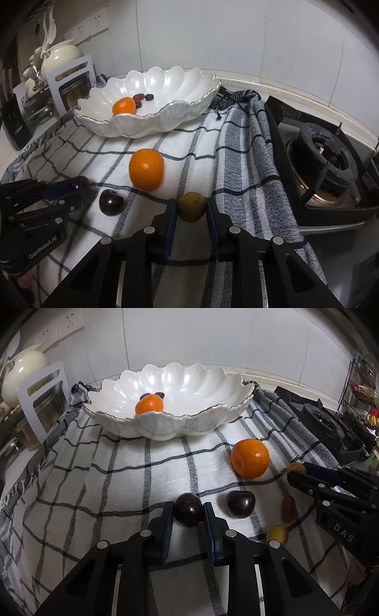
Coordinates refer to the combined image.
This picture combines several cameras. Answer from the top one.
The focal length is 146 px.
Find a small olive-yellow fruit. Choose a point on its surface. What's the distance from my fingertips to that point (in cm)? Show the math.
Where the fingertips would meet: pixel (192, 203), depth ≈ 12.9 cm
Small olive-yellow fruit: pixel (191, 207), depth ≈ 11.6 cm
Ahead = object depth − fingertip depth = 11.6 − 12.9 = -1.3 cm
Right of the fingertips ≈ -0.1 cm
Down from the fingertips ≈ -0.1 cm
Distance = √(ahead² + right² + down²) = √((-1.3)² + (-0.1)² + (-0.1)²) = 1.3 cm
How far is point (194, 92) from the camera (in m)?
0.302
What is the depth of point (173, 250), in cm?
11.4
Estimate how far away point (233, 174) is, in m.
0.159
